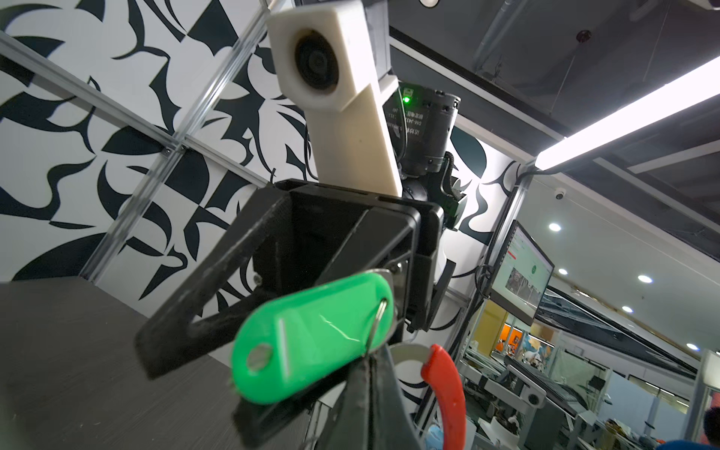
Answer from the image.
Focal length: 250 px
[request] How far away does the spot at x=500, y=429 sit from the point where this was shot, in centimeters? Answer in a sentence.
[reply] The depth of the spot at x=500, y=429 is 106.1 centimeters.
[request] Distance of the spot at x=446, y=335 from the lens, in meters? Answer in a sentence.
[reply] From the viewpoint of this photo, the spot at x=446, y=335 is 0.761 meters away.
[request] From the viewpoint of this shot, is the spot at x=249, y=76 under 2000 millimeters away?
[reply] Yes
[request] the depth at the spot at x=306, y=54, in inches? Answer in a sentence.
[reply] Relative to the camera, the spot at x=306, y=54 sits at a depth of 3.7 inches.
